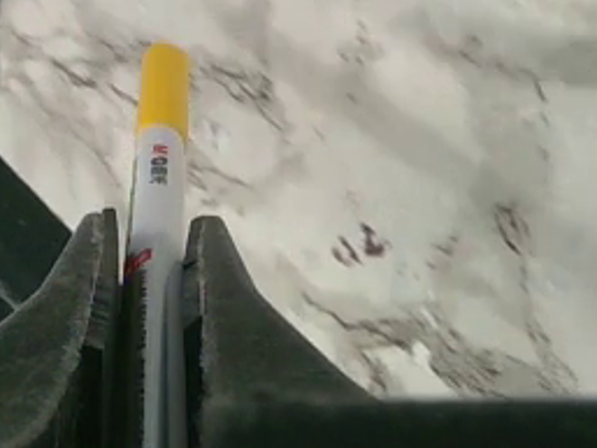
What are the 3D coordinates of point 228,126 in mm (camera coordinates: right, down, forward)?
(-23, -32, 295)

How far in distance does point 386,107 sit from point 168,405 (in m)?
0.157

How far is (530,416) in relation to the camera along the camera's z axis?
0.122 ft

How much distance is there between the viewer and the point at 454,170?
0.239 metres

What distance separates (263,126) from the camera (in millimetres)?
283

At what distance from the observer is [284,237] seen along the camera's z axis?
0.950 feet

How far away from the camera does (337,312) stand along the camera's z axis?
0.923 feet

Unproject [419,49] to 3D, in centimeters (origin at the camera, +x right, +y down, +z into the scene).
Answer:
(3.1, -4.5, 23.5)

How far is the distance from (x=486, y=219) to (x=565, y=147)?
0.030 m

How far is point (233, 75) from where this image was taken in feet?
0.942

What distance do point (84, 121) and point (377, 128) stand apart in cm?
14.7

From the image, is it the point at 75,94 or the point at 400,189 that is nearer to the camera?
the point at 400,189

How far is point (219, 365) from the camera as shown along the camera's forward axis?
0.290ft

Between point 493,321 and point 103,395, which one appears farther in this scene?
point 493,321

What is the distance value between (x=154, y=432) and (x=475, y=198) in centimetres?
15.1

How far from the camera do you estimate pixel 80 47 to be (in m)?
0.343

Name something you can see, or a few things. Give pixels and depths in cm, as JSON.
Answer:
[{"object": "yellow marker", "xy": [161, 145], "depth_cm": 18.0}]

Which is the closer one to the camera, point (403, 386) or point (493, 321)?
point (493, 321)
